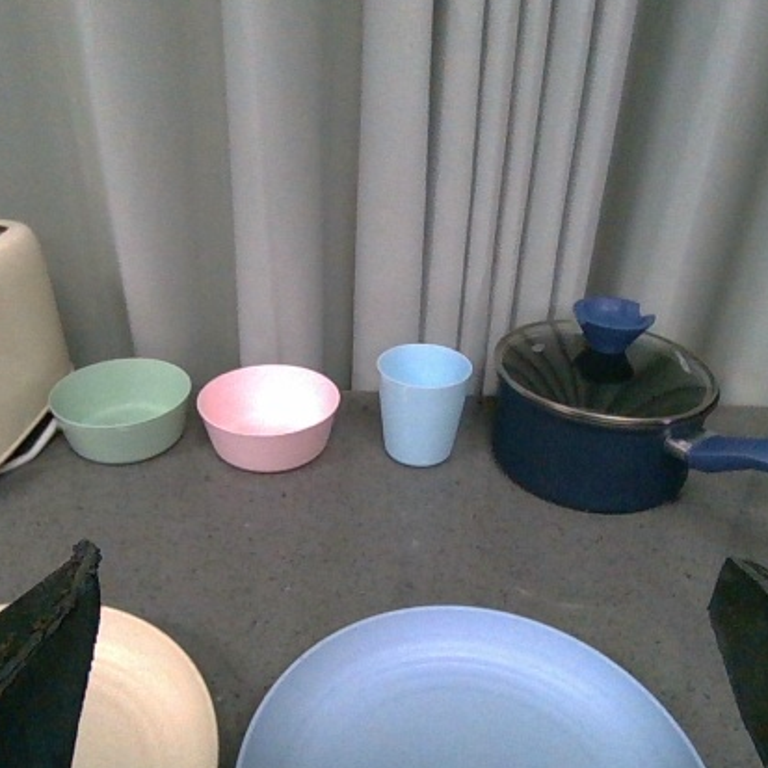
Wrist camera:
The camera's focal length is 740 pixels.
To move the green bowl at x=134, y=398 toward the middle of the image, do I slide it right or left? Right
Would tapping the saucepan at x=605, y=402 from the right move it closer to the middle of the image? Yes
Suppose I mirror this picture across its horizontal axis. Would the cream-beige plate at x=145, y=752 then appear on the right or left? Left
